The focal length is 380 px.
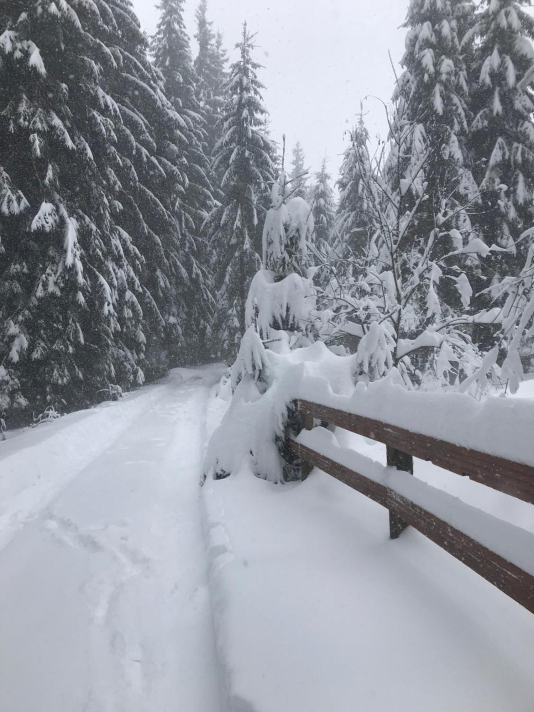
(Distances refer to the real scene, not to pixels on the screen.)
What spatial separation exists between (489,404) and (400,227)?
4794 millimetres

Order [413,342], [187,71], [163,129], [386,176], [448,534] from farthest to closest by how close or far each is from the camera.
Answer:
[187,71] → [163,129] → [386,176] → [413,342] → [448,534]

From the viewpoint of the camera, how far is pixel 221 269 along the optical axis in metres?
19.5

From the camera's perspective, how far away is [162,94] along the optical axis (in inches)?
656

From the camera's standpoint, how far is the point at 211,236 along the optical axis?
20047mm

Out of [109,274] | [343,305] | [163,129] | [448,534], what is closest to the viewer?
[448,534]

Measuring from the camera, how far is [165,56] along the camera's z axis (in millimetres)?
22062

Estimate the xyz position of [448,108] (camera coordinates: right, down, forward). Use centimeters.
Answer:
(647, -887, 1349)

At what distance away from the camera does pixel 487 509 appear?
3.09 meters

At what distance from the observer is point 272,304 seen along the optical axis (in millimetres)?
6410

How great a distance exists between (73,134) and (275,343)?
375 inches

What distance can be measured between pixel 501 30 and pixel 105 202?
1501 cm

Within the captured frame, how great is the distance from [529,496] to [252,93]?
819 inches

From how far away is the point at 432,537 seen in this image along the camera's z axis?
217 centimetres

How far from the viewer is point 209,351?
24.8 meters

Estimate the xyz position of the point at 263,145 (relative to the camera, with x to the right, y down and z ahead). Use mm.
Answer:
(-180, -10133, 18125)

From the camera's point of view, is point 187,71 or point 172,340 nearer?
point 172,340

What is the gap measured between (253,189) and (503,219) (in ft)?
35.0

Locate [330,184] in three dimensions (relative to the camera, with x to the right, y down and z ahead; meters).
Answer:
(5.09, -13.71, 30.25)

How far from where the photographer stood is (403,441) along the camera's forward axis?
2355 millimetres

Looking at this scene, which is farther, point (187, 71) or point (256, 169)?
point (187, 71)

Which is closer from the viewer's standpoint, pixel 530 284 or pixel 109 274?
pixel 530 284

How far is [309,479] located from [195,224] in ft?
67.4
